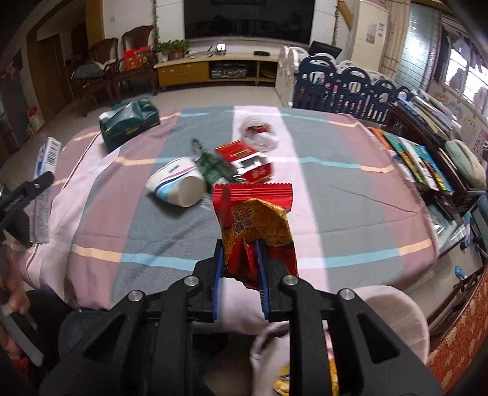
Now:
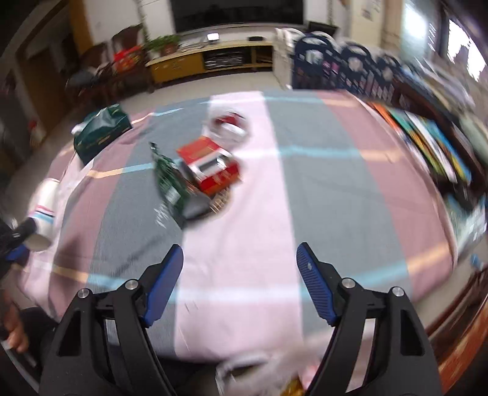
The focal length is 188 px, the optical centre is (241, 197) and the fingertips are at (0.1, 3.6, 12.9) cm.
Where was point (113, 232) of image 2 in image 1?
[152, 214]
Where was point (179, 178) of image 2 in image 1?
[228, 169]
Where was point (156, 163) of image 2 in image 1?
[201, 156]
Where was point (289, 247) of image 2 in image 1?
[313, 231]
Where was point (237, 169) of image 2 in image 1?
[269, 169]
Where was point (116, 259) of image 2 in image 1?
[157, 238]
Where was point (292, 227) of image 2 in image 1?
[314, 216]
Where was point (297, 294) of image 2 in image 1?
[322, 266]
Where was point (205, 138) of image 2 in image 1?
[242, 141]
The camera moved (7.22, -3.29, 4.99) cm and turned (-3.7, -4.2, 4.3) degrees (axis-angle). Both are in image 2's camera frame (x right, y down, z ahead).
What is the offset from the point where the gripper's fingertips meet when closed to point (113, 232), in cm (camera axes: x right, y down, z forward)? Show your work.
In image 1: (152, 214)
Lens distortion: too large to triangulate
Estimated depth ≈ 22.5 cm
Right of the camera ≈ -18.7 cm
Down from the camera ≈ 5.1 cm
From the fingertips = (right, down, depth) − fingertips = (-18.7, 5.1, 22.5) − (0.1, 3.6, 12.9) = (-18.8, 1.5, 9.6) cm
Would closing now pinch that exact spot? no
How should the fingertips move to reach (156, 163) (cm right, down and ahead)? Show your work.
In image 1: (201, 156)
Lens distortion: too large to triangulate
Estimated depth ≈ 24.2 cm
Right of the camera ≈ -11.9 cm
Down from the camera ≈ -4.9 cm
From the fingertips = (right, down, depth) − fingertips = (-11.9, -4.9, 24.2) − (0.1, 3.6, 12.9) = (-12.0, -8.5, 11.3) cm
Would closing now pinch that exact spot? no
